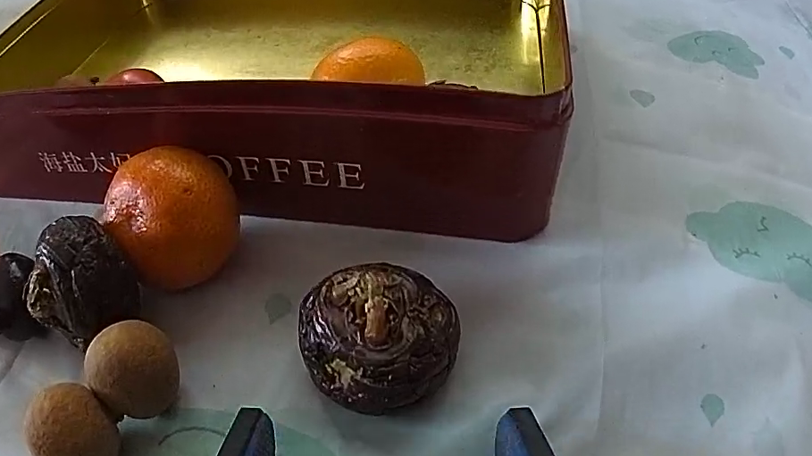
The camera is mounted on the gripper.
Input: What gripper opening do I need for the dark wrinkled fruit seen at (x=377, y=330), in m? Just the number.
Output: 0.037
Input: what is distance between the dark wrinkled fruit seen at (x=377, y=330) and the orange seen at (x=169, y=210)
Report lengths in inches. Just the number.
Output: 2.5
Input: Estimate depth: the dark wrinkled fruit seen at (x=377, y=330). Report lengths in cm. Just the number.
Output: 12.0
